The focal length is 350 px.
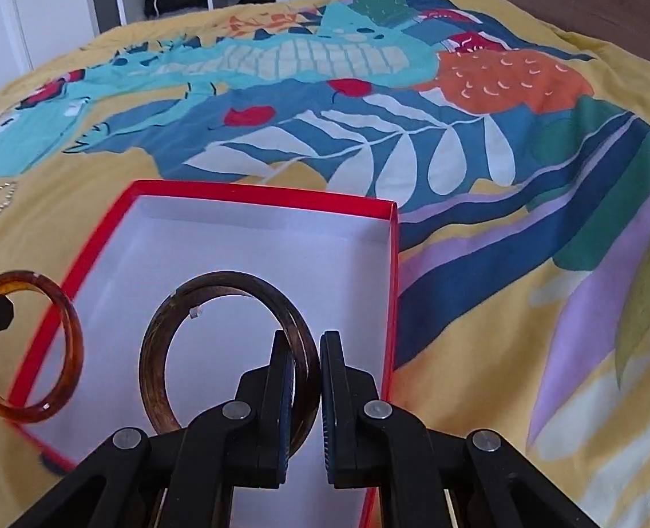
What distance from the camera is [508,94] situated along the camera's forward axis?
0.345 m

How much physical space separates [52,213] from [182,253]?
0.181 metres

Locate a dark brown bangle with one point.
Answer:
(161,348)

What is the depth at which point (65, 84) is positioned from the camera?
528 millimetres

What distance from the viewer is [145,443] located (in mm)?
62

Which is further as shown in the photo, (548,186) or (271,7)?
(271,7)

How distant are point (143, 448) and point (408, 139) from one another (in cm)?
34.3

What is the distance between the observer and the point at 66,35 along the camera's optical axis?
1230 millimetres

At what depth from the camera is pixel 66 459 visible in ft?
0.470

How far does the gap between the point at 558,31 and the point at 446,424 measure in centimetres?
76.2

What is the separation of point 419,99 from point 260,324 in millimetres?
347

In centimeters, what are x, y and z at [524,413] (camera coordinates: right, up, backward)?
(10.7, -8.0, -15.5)

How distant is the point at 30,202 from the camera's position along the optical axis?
0.293 metres

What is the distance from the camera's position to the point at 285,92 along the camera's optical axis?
412mm

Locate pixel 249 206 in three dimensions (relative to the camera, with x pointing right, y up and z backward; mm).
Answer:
(-54, 41, -247)

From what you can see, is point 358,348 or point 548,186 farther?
point 548,186

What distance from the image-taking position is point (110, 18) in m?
1.269

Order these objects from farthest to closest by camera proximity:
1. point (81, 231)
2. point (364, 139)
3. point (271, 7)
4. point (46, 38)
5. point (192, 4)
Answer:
point (46, 38)
point (192, 4)
point (271, 7)
point (364, 139)
point (81, 231)
